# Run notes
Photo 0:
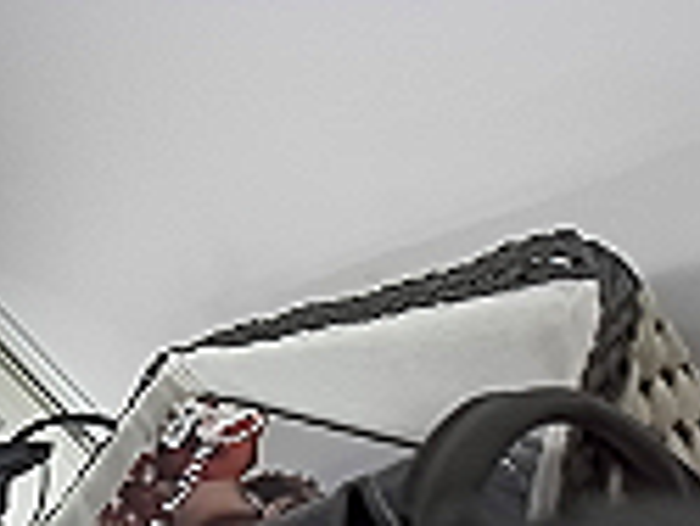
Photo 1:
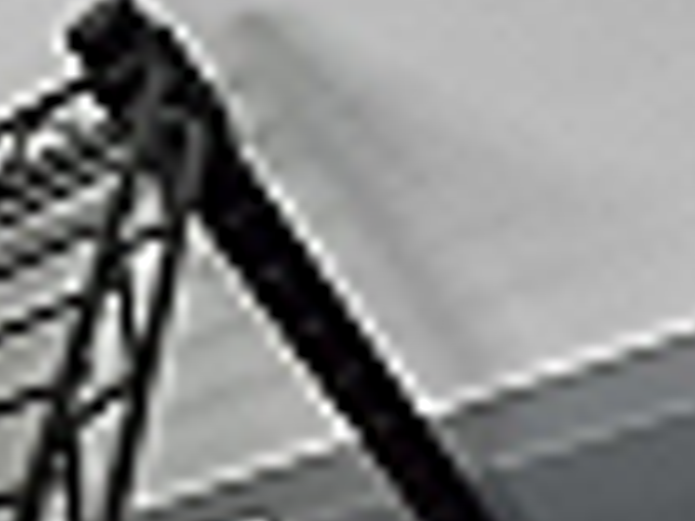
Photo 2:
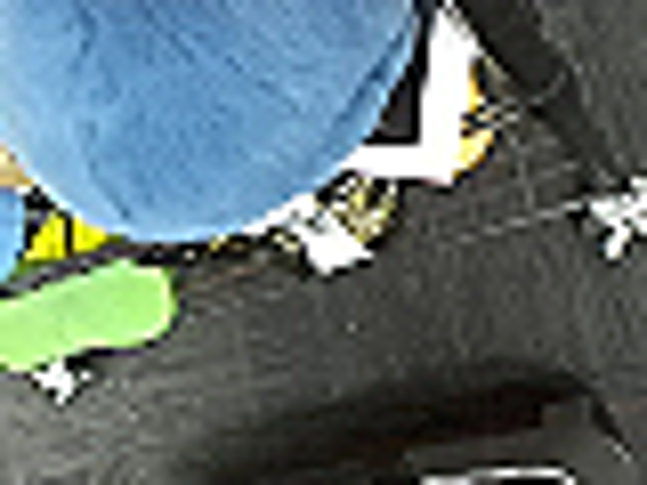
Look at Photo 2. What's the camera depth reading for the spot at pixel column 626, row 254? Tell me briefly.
The spot at pixel column 626, row 254 sits about 84.6 centimetres away.
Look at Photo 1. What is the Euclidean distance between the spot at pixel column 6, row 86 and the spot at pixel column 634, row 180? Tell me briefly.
approx 22.4 centimetres
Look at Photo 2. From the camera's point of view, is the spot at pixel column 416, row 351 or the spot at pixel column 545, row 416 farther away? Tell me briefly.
That would be the spot at pixel column 416, row 351.
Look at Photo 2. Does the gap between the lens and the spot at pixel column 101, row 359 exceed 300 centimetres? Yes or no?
No
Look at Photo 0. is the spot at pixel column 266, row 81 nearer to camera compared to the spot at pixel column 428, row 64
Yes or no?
No
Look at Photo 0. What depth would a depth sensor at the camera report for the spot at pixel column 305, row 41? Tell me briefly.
31.6 centimetres.
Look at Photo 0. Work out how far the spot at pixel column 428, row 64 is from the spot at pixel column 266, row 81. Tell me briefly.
Close to 11.9 centimetres.
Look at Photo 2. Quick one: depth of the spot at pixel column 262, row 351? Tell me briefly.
I'd estimate 108.6 centimetres.
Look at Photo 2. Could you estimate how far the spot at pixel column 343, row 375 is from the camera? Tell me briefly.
About 102.1 centimetres.
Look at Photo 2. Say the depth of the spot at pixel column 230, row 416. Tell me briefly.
Its depth is about 110.9 centimetres.
